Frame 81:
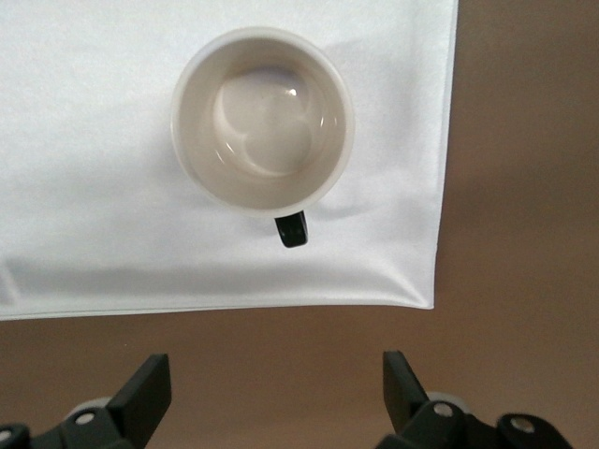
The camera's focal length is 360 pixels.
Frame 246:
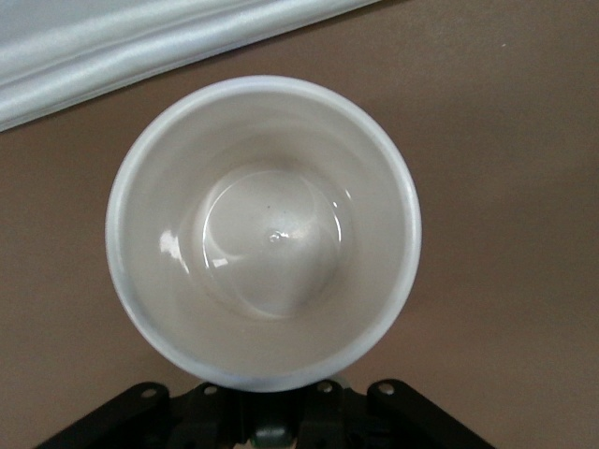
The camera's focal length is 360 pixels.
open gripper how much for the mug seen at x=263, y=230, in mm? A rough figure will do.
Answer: Around 103 mm, I'd say.
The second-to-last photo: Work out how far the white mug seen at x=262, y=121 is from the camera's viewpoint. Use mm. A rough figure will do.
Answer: Around 262 mm.
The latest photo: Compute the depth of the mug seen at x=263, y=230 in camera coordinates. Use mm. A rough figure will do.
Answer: The camera is 178 mm from the mug seen at x=263, y=230.
